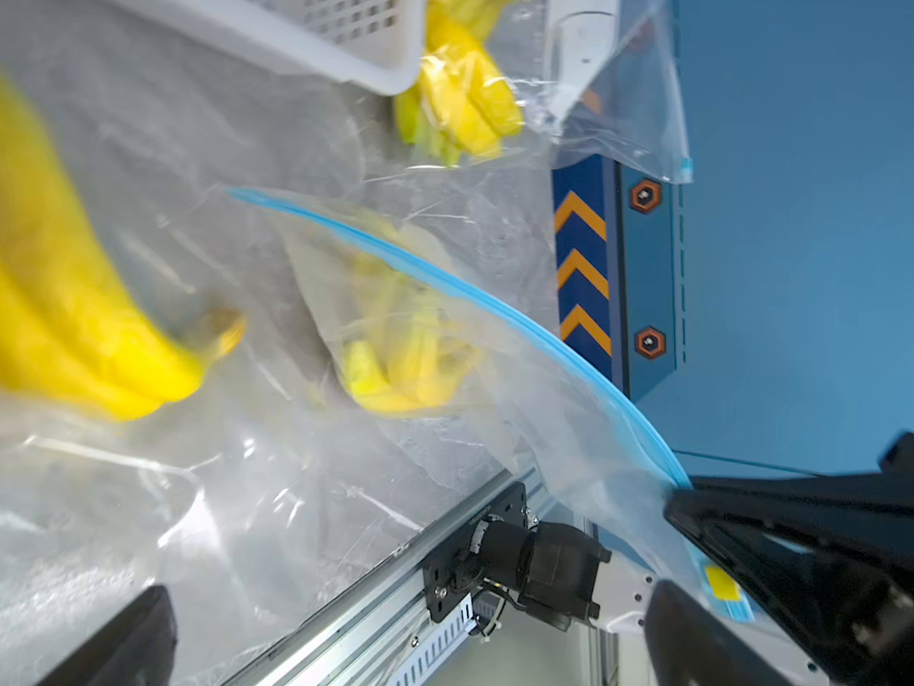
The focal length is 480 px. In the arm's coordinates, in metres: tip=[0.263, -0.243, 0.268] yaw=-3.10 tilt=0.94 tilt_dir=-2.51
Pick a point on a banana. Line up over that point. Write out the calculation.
Banana: pixel (24, 203)
Spot straight below the gripper: (71, 437)
Error right in the picture ≈ -0.033 m
Error up in the picture ≈ 0.100 m
Picture right, in the arm's axes = (cos(yaw), sin(yaw)) = (cos(-3.10), sin(-3.10)) = (-0.999, -0.042)
Picture up, in the arm's axes = (-sin(yaw), cos(yaw)) = (0.042, -0.999)
Move = error right × picture right + error up × picture up = -0.033 × (-0.999, -0.042) + 0.100 × (0.042, -0.999) = (0.037, -0.099) m
Target = tip + move = (0.263, -0.243) + (0.037, -0.099) = (0.300, -0.342) m
Length of the move = √(0.037² + (-0.099)²) = 0.106 m
Already lined up (within 0.02 m)? 0.106 ≥ 0.02, so no
